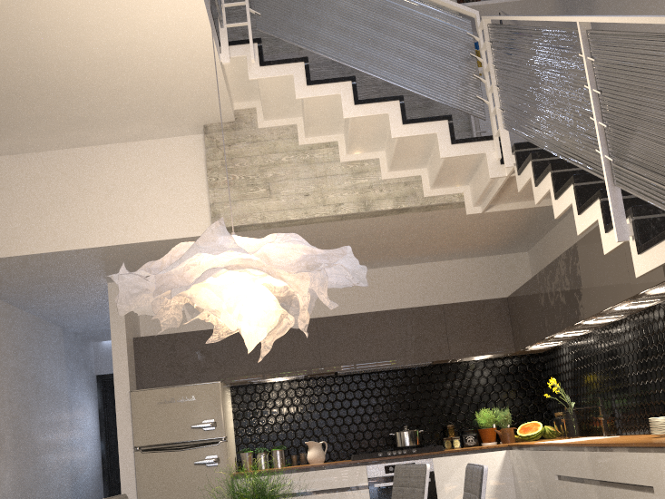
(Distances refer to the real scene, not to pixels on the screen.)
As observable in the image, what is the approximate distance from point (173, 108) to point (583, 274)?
3109 millimetres

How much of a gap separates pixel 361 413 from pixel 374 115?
3399 mm

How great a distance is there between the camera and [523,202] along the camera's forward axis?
6.05m

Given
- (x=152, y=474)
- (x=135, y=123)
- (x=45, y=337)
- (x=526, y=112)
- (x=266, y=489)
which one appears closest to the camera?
(x=266, y=489)

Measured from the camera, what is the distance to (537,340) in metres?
6.77

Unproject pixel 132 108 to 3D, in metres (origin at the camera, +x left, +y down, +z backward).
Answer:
(1.43, -1.00, -5.76)

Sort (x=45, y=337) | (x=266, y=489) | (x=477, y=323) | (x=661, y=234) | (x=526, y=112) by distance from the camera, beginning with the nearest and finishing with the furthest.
(x=661, y=234) < (x=266, y=489) < (x=526, y=112) < (x=477, y=323) < (x=45, y=337)

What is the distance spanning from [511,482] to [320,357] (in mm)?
2030

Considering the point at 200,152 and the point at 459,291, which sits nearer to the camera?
the point at 200,152

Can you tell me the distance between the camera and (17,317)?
7.89m

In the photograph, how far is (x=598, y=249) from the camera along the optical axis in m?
5.24

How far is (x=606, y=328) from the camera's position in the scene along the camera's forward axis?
6144 mm

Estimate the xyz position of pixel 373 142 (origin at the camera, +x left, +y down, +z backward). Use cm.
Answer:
(-29, -77, -594)

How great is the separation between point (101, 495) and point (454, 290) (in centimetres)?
539

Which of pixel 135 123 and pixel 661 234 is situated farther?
pixel 135 123

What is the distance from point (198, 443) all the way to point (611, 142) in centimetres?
480

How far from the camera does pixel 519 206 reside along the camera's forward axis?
19.8 feet

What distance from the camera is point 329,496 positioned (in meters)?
6.93

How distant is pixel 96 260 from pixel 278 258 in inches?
144

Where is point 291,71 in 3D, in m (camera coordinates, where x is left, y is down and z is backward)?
(0.27, -1.17, -5.38)

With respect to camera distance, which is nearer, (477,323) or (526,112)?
(526,112)

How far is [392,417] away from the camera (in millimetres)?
7684

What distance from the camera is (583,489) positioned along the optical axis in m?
5.14
